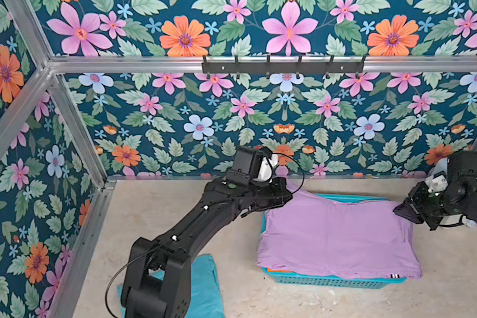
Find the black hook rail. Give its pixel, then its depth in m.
(236, 67), 0.943 m
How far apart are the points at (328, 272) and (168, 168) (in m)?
0.65
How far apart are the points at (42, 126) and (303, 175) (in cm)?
76.4
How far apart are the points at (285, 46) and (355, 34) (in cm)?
16.8
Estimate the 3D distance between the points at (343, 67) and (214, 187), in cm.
47.1
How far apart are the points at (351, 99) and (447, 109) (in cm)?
27.8
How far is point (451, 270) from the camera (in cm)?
101.1
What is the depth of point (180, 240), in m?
0.60
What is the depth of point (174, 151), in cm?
119.2
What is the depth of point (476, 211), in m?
0.68
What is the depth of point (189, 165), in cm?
123.0
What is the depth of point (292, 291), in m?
0.97
